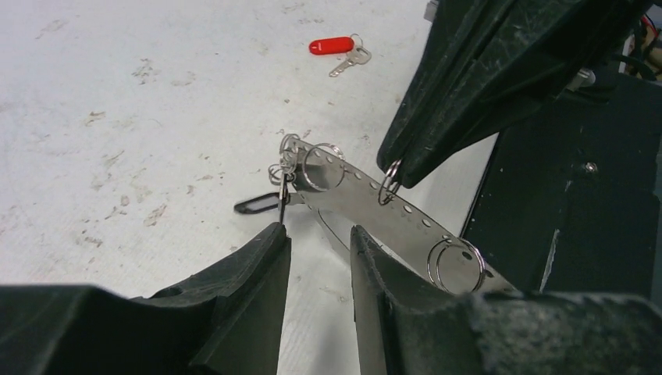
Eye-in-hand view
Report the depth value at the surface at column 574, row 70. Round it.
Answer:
0.14 metres
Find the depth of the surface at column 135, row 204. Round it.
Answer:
0.28 metres
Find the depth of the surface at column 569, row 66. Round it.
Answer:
0.13 metres
